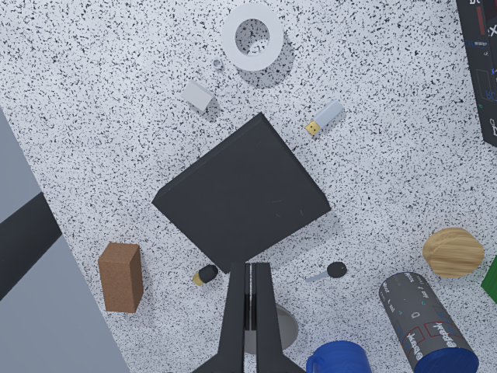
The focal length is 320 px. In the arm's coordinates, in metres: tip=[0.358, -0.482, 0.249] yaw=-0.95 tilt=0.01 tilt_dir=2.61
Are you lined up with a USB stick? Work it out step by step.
USB stick: pixel (324, 116)
Going straight down, the gripper lands at: (253, 137)
Error right in the image ≈ 0.073 m
Error up in the image ≈ 0.015 m
Image right, in the arm's axes = (cos(yaw), sin(yaw)) = (cos(-0.95), sin(-0.95)) = (0.582, -0.813)
Image up, in the arm's axes = (-sin(yaw), cos(yaw)) = (0.813, 0.582)
Move = error right × image right + error up × image up = 0.073 × (0.582, -0.813) + 0.015 × (0.813, 0.582) = (0.055, -0.051) m
New position = tip + move = (0.358, -0.482) + (0.055, -0.051) = (0.413, -0.533) m
Length of the move = √(0.055² + (-0.051)²) = 0.075 m
Lined up (within 0.02 m)? 0.075 ≥ 0.02, so no
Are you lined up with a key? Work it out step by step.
Key: pixel (331, 272)
Going straight down, the gripper lands at: (253, 137)
Error right in the image ≈ 0.106 m
Error up in the image ≈ -0.199 m
Image right, in the arm's axes = (cos(yaw), sin(yaw)) = (cos(-0.95), sin(-0.95)) = (0.582, -0.813)
Image up, in the arm's axes = (-sin(yaw), cos(yaw)) = (0.813, 0.582)
Move = error right × image right + error up × image up = 0.106 × (0.582, -0.813) + (-0.199) × (0.813, 0.582) = (-0.100, -0.202) m
New position = tip + move = (0.358, -0.482) + (-0.100, -0.202) = (0.258, -0.684) m
Length of the move = √((-0.100)² + (-0.202)²) = 0.225 m
Lined up (within 0.02 m)? 0.225 ≥ 0.02, so no
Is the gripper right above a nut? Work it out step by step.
Nut: pixel (215, 66)
Going straight down, the gripper lands at: (253, 137)
Error right in the image ≈ -0.039 m
Error up in the image ≈ 0.064 m
Image right, in the arm's axes = (cos(yaw), sin(yaw)) = (cos(-0.95), sin(-0.95)) = (0.582, -0.813)
Image up, in the arm's axes = (-sin(yaw), cos(yaw)) = (0.813, 0.582)
Move = error right × image right + error up × image up = -0.039 × (0.582, -0.813) + 0.064 × (0.813, 0.582) = (0.029, 0.069) m
New position = tip + move = (0.358, -0.482) + (0.029, 0.069) = (0.387, -0.413) m
Length of the move = √(0.029² + 0.069²) = 0.075 m
Lined up (within 0.02 m)? 0.075 ≥ 0.02, so no
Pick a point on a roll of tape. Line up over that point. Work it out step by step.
Roll of tape: pixel (232, 27)
Going straight down, the gripper lands at: (253, 137)
Error right in the image ≈ -0.021 m
Error up in the image ≈ 0.098 m
Image right, in the arm's axes = (cos(yaw), sin(yaw)) = (cos(-0.95), sin(-0.95)) = (0.582, -0.813)
Image up, in the arm's axes = (-sin(yaw), cos(yaw)) = (0.813, 0.582)
Move = error right × image right + error up × image up = -0.021 × (0.582, -0.813) + 0.098 × (0.813, 0.582) = (0.067, 0.074) m
New position = tip + move = (0.358, -0.482) + (0.067, 0.074) = (0.425, -0.408) m
Length of the move = √(0.067² + 0.074²) = 0.100 m
Lined up already (within 0.02 m)? 0.100 ≥ 0.02, so no
